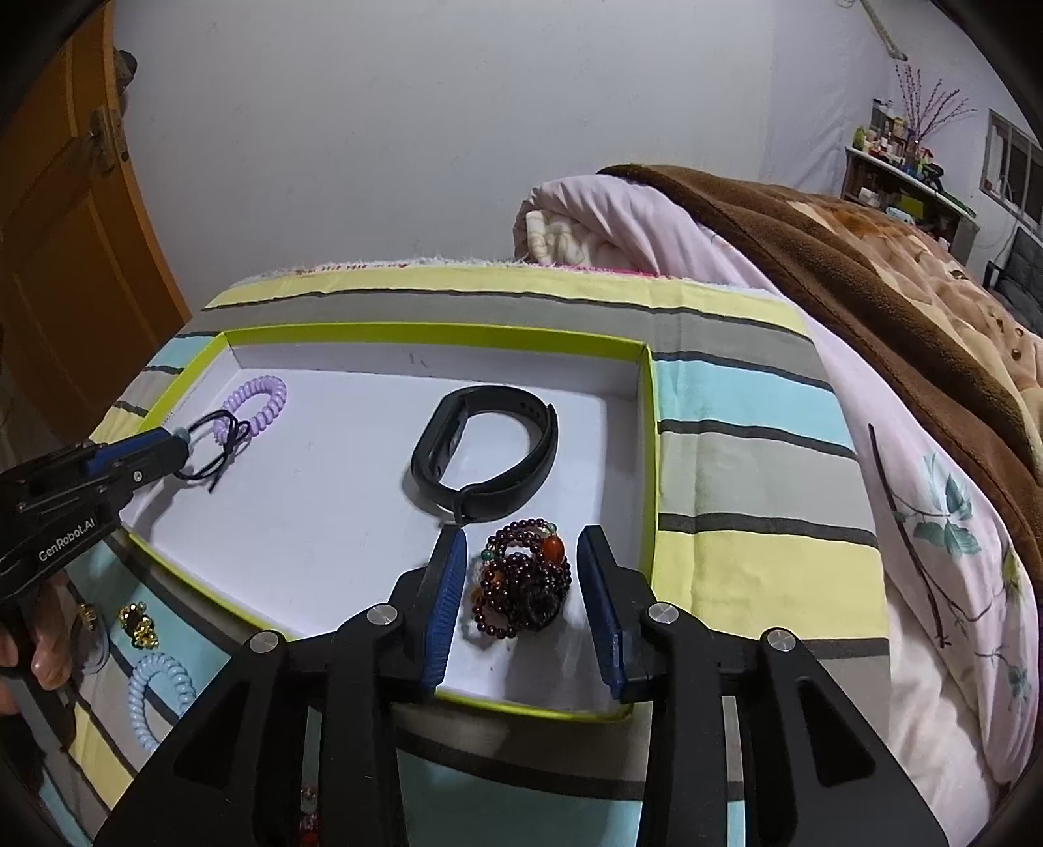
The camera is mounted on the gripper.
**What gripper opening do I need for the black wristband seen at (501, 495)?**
~5.4 centimetres

